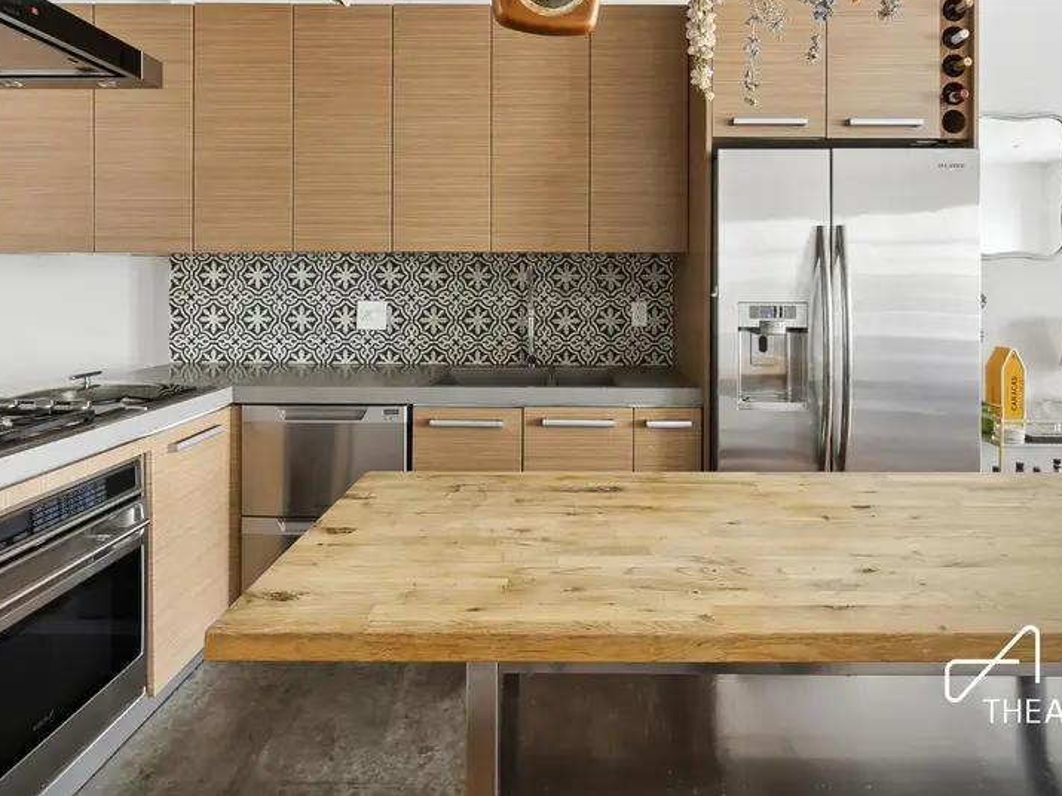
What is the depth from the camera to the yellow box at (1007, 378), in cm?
293.0
